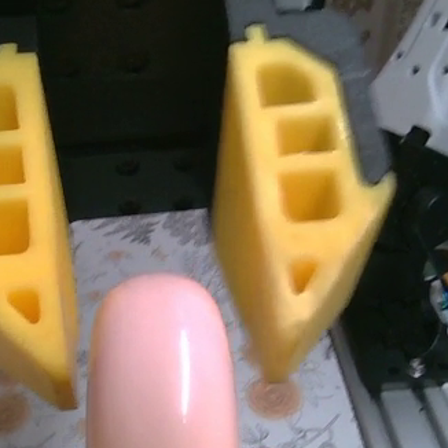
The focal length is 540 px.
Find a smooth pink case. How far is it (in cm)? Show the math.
Pixel: (160, 396)
Endpoints: (87, 438), (238, 438)
Apparent span = 238 - 87 = 151 px
Physical span ≈ 1.9 cm
Distance from the camera = focal length * physical span / apparent span = 540 * 1.9 / 151 = 6.8 cm
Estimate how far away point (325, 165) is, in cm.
9.5
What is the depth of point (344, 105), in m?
0.100
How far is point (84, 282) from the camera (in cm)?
50.9
